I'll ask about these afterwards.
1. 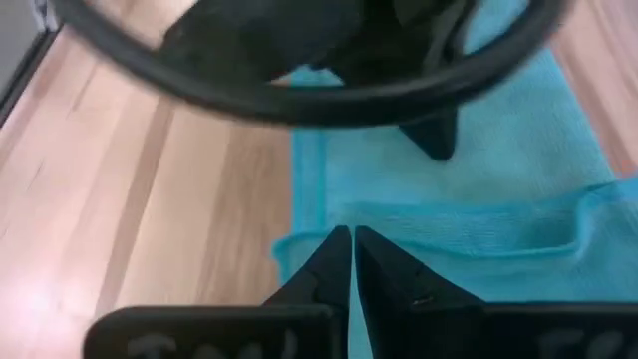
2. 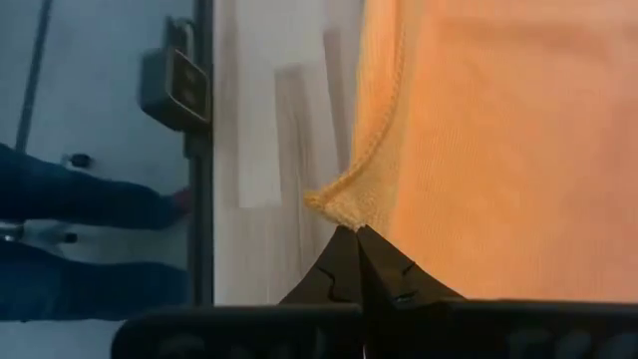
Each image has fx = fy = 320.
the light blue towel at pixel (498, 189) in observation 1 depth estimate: 16 centimetres
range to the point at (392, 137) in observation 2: 21 centimetres
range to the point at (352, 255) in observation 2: 8 centimetres
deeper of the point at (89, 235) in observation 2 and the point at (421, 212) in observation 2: the point at (89, 235) in observation 2
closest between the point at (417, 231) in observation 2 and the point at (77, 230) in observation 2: the point at (417, 231) in observation 2
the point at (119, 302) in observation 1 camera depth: 17 centimetres
